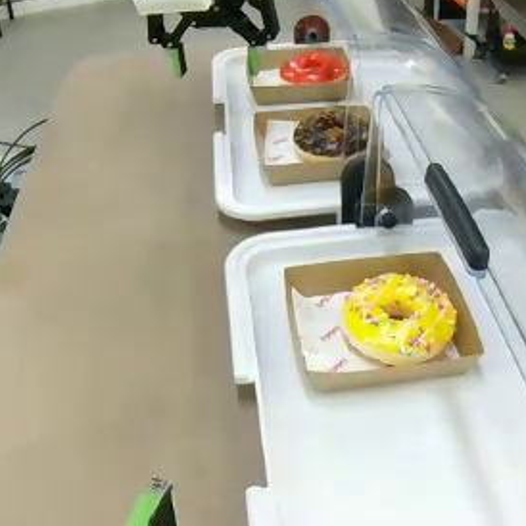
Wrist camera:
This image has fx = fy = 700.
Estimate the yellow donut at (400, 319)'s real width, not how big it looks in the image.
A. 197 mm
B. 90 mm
B.
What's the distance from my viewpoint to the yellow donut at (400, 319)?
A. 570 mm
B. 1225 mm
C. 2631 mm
A.
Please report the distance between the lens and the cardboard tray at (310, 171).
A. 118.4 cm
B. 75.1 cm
B.
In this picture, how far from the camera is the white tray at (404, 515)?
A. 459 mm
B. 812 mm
A.
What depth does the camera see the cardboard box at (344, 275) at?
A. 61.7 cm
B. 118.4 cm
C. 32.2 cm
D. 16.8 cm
A.
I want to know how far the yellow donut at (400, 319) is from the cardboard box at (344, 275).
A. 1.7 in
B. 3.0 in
B.
